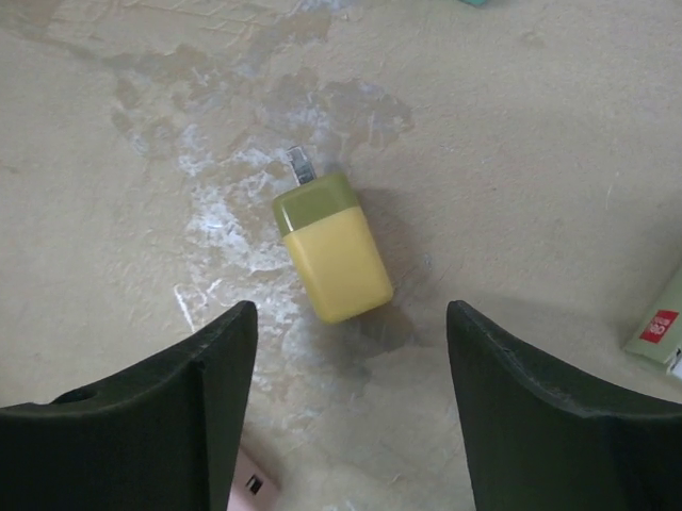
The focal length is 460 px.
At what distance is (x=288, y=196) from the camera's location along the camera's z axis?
0.15 meters

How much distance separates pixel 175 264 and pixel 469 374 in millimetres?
129

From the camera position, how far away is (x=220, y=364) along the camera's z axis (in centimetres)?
10.8

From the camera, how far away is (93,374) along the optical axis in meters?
0.20

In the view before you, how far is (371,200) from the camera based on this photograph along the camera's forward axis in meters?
0.18

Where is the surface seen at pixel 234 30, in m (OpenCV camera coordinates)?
(-0.044, -0.094, 0.196)

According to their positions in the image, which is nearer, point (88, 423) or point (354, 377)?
point (88, 423)

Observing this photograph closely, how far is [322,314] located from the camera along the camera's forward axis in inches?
5.83

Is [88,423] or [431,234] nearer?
[88,423]

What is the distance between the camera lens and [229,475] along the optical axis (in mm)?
117

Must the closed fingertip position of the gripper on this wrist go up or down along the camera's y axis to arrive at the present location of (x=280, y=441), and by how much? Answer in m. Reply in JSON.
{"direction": "down", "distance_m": 0.057}

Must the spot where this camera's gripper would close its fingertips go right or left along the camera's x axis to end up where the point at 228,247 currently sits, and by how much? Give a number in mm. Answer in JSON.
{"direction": "left", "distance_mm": 49}

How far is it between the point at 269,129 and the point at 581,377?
150mm

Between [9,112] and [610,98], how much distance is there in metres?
0.25

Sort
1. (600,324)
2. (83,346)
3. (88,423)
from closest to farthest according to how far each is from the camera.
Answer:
(88,423) < (600,324) < (83,346)

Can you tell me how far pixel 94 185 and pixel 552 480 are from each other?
200mm

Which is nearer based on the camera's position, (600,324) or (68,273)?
(600,324)

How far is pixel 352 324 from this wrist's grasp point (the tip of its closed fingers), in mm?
35

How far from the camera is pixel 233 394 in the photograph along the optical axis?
12.0cm

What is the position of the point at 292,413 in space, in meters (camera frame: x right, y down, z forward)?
(-0.019, 0.063, 0.184)

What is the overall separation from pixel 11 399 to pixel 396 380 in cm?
16.4

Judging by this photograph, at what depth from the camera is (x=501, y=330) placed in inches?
4.48

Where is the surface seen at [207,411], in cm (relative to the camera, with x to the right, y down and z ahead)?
(-2.8, 3.3, 9.9)

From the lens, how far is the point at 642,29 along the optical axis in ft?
0.58

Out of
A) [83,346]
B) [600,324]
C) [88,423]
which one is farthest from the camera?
[83,346]

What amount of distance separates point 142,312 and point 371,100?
0.13 metres

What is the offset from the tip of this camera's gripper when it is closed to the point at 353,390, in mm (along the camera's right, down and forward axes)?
(1, 36, 32)
